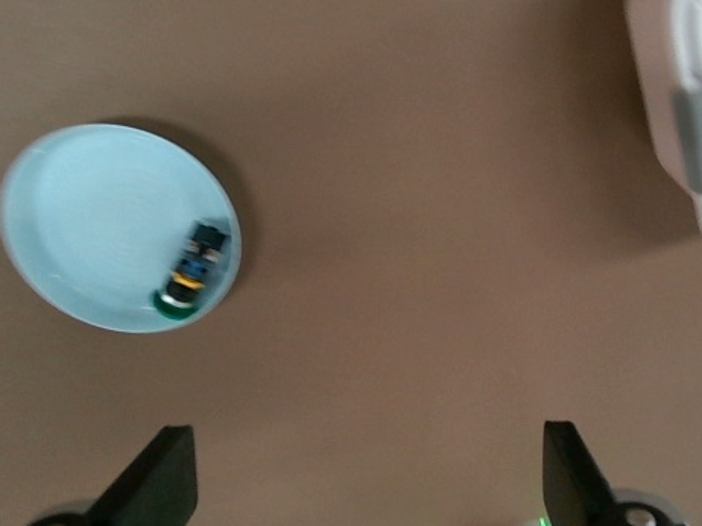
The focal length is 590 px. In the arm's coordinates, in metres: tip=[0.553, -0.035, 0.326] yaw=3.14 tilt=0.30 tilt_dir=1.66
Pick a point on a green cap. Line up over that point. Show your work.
Green cap: at (175, 312)
Spot straight below the gripper: (383, 131)
Offset right in the picture ≈ -0.179 m
Offset up in the picture ≈ -0.139 m
Picture right, in the arm's axes = (cos(yaw), sin(yaw)) = (cos(3.14), sin(3.14)) = (-1.000, 0.002)
Picture up, in the arm's axes = (-sin(yaw), cos(yaw)) = (-0.002, -1.000)
Move = offset right × picture right + offset up × picture up = -0.179 × (-1.000, 0.002) + (-0.139) × (-0.002, -1.000) = (0.179, 0.139) m
Goal = tip + move = (0.553, -0.035) + (0.179, 0.139) = (0.732, 0.104) m
Distance to move = √(0.179² + 0.139²) = 0.227 m
Lined up before the move (within 0.02 m)? 0.227 ≥ 0.02, so no
